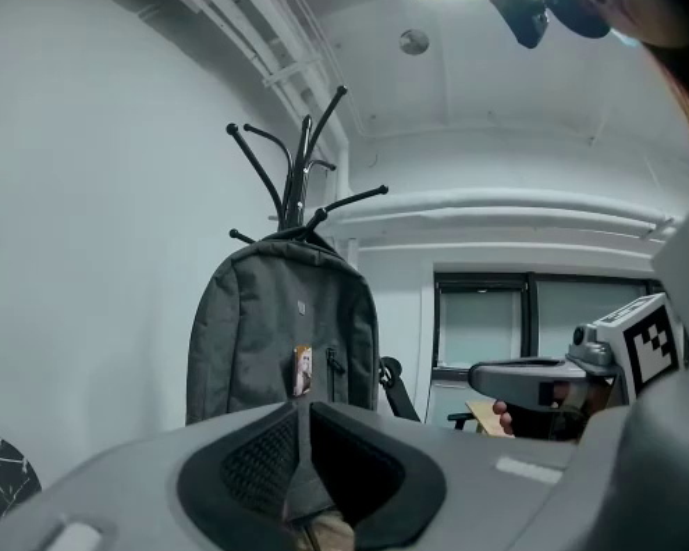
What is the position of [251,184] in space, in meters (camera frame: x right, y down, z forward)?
(-0.610, -0.637, 1.297)

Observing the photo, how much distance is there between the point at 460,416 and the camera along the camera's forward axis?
3.866 ft

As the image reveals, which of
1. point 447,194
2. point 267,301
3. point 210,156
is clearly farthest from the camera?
point 447,194

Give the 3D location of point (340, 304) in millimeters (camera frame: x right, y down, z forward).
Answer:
(-7, 49, 363)

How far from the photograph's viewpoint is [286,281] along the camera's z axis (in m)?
0.312

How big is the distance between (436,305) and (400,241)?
2.148ft

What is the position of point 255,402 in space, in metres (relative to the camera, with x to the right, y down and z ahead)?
(-0.113, 0.166, 0.226)

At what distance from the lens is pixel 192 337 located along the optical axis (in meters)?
0.201

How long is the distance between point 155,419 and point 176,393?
153mm

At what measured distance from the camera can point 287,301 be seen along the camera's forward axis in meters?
0.303

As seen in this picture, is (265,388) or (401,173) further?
(401,173)

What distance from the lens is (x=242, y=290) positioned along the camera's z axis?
260 millimetres

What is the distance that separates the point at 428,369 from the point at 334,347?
1457 millimetres

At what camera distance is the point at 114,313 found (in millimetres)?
488

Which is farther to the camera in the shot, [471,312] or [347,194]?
[471,312]

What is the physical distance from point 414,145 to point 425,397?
222.9 centimetres

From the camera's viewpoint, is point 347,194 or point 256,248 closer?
point 256,248

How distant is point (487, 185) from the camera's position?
1589mm

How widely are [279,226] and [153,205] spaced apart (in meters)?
0.749

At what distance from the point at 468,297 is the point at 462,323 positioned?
0.249 meters

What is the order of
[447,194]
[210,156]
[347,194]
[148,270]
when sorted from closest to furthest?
[148,270]
[210,156]
[447,194]
[347,194]

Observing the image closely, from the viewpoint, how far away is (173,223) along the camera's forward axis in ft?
2.518

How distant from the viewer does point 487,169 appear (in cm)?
163.6
